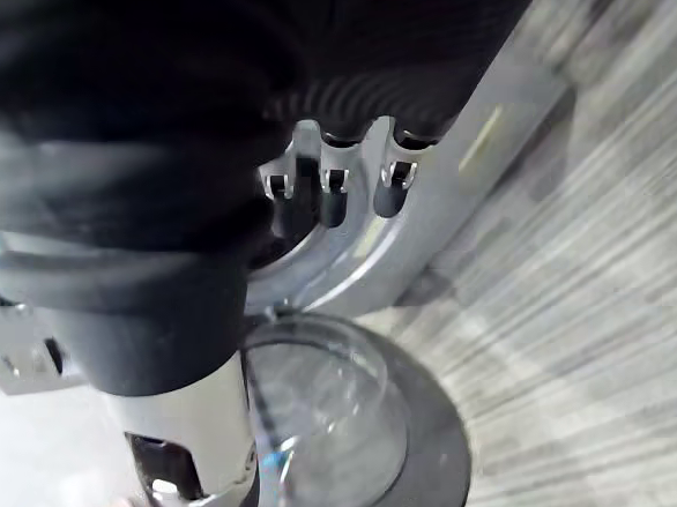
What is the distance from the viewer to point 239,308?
0.219 feet

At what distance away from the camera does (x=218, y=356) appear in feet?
0.208

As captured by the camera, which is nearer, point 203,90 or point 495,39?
point 203,90

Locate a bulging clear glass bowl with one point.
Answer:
[329, 425]

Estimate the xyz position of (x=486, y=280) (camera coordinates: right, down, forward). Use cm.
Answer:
(29.8, 5.5, 72.3)

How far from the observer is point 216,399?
0.064 m

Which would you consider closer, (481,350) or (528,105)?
(528,105)

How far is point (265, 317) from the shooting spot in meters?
0.604

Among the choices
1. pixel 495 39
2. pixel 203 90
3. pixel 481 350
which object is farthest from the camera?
pixel 481 350

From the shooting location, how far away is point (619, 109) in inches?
20.34

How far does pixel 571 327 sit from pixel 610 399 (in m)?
0.120

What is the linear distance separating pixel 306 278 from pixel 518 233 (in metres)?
0.393

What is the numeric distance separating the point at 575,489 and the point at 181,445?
32.31 inches

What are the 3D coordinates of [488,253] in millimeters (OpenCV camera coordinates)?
(295, 1, 711)

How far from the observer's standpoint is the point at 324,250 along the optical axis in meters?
0.581

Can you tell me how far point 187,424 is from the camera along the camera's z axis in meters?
0.062

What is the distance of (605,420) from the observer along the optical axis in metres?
0.578

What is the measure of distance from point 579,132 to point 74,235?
678 millimetres
